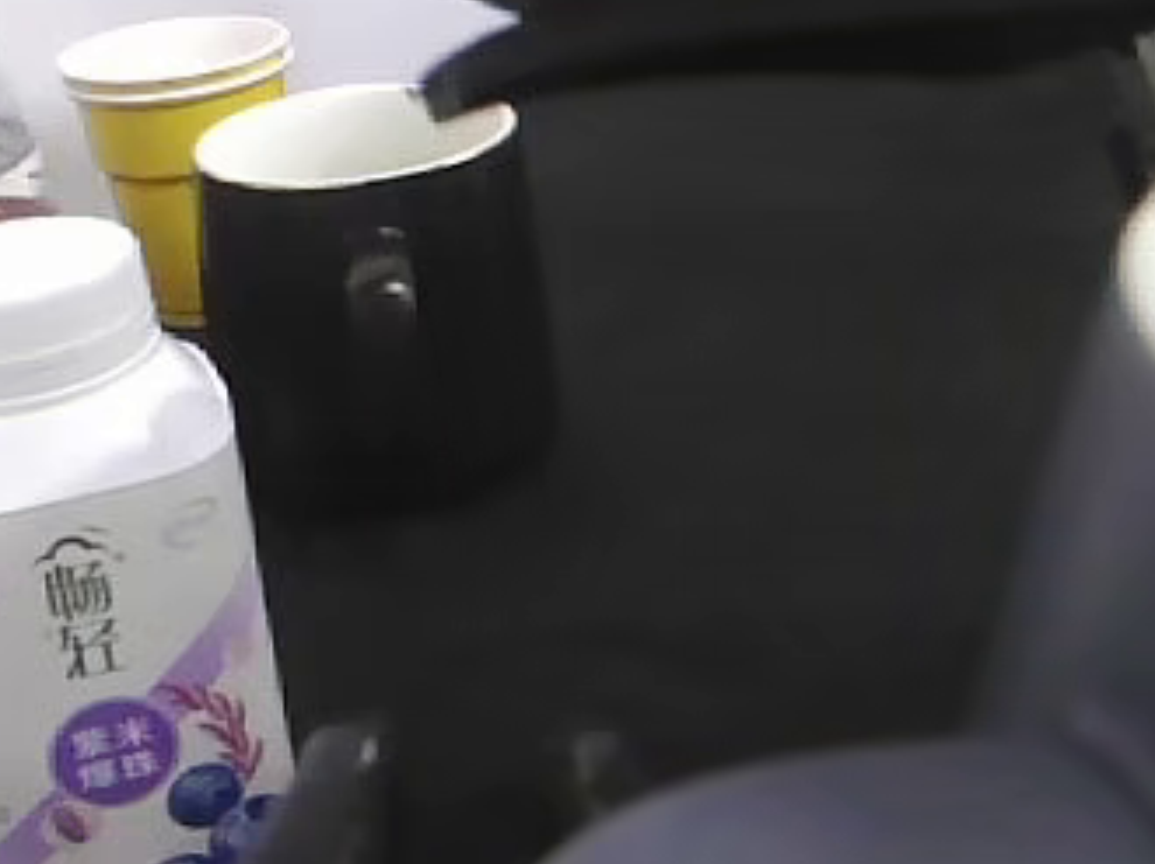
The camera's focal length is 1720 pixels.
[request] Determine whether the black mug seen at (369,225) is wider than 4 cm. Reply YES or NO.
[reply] YES
